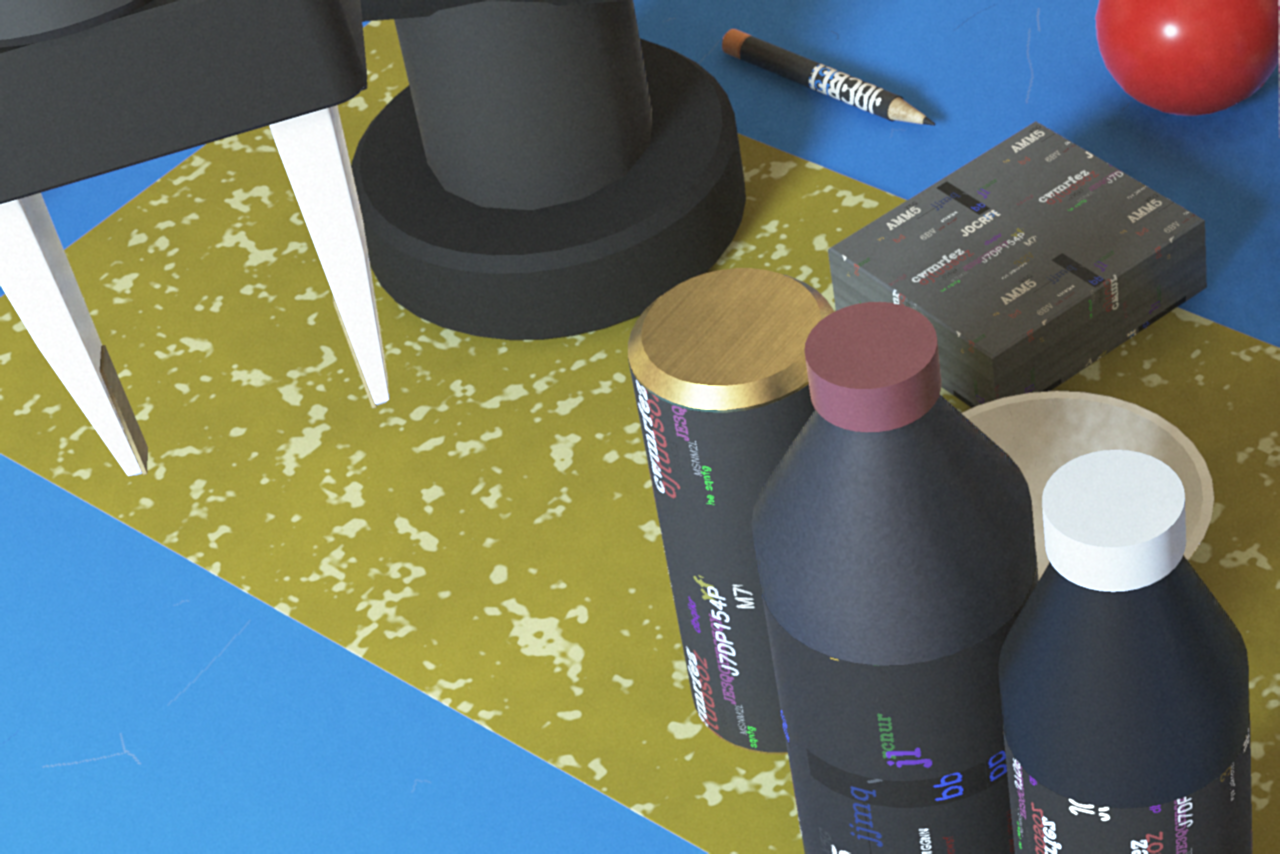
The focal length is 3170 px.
The box at <1027, 264> is farther from the camera than the surface at <673, 455> by 164 millimeters.
The Euclidean distance from the pen at <821, 78> to the bottle at <892, 597> measures 384 millimeters.
Seen from the camera, the pen at <821, 78> lies at a depth of 1074 millimeters.
The depth of the bottle at <892, 597> is 724 millimeters.
Comparing how far the surface at <254, 148> and the surface at <895, 677> are from the camera, the nearer is the surface at <895, 677>.
In camera coordinates, the surface at <98, 122> has a depth of 585 millimeters.
As the crow flies, the box at <1027, 264> to the surface at <98, 122> is 428 millimeters.
The camera's distance to the surface at <809, 377> comes out to 716 millimeters.
